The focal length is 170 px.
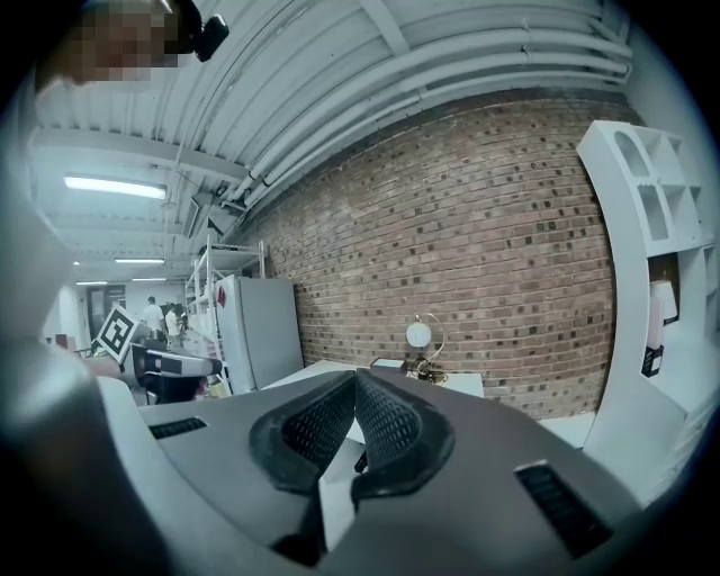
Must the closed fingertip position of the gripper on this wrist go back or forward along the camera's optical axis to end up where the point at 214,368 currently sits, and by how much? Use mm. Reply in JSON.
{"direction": "forward", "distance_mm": 86}

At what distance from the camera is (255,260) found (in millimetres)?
1927

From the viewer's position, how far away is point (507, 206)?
2.272ft

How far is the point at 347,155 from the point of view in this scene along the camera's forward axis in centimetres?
124.3

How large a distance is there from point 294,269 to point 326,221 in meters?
0.57

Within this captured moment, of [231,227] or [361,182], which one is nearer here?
[361,182]

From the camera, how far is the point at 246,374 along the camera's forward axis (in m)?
1.00

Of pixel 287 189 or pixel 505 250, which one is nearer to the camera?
pixel 505 250

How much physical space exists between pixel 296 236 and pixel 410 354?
141.3cm

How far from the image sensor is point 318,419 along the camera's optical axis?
64 millimetres

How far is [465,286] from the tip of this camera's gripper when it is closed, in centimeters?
94.0

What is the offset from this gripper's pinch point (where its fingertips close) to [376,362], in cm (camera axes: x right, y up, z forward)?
(12.0, -46.3, 93.0)

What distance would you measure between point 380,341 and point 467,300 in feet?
1.98

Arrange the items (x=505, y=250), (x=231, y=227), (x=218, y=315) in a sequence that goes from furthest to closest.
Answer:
1. (x=231, y=227)
2. (x=218, y=315)
3. (x=505, y=250)

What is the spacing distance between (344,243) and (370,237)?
22.0 centimetres

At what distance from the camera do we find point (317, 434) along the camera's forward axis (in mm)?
62

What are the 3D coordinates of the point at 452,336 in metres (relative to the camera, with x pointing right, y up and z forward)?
(0.535, -0.306, 0.871)

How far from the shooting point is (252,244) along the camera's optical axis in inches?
82.55

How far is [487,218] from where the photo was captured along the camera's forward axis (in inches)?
29.87

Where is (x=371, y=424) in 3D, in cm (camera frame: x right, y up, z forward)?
(0.7, -7.8, 7.7)

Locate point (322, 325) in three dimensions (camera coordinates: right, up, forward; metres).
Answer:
(-0.307, -0.358, 1.391)

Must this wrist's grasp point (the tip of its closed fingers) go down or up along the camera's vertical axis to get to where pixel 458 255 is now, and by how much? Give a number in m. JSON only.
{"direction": "up", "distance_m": 0.204}

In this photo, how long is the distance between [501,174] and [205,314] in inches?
108.01

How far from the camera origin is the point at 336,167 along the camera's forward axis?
4.267 ft

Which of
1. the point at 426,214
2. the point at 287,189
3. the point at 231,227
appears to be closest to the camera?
the point at 426,214

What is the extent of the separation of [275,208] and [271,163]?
1.686 feet

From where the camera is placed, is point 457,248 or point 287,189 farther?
point 287,189
